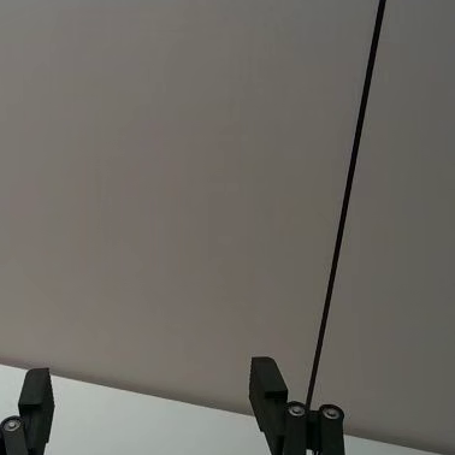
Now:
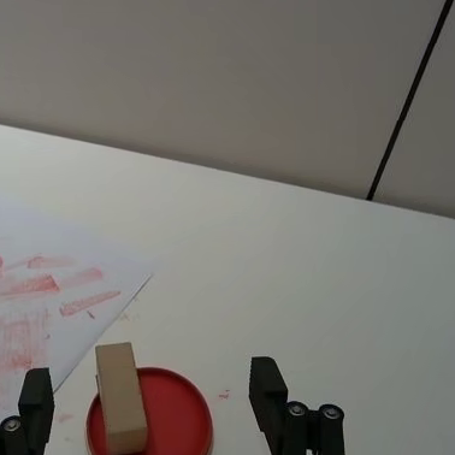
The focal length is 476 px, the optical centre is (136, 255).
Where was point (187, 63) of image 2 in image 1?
[139, 315]
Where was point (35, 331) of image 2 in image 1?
out of view
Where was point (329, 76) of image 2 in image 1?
[253, 328]
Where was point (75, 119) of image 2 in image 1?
[42, 355]
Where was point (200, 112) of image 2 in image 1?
[152, 353]
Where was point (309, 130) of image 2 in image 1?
[245, 369]
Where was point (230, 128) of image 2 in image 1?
[178, 366]
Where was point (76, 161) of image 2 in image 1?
hidden
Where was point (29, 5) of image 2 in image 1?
[8, 268]
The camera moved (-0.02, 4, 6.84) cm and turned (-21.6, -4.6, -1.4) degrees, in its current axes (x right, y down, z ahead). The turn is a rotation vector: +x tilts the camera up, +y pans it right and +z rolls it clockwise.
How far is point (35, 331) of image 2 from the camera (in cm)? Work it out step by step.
Match in image 1: out of view, so can't triangulate
Estimated depth ≈ 29.5 cm
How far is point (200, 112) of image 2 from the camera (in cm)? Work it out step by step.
Match in image 1: (152, 353)
Lens distortion: small
Corrected for the turn = (152, 353) rotated by (21.6, 4.6, 1.4) degrees = (191, 172)
Shift in y = 172 − 112 = 60 px
Pixels from centre = 172 − 255 = -83 px
Depth = (focal length × move down − pixels from centre × move ahead) / shift = (476 × 4 − (-83) × 6.84) / 60 = (1904 − (-567.72)) / 60 = 2471.72 / 60 = 41.2 cm
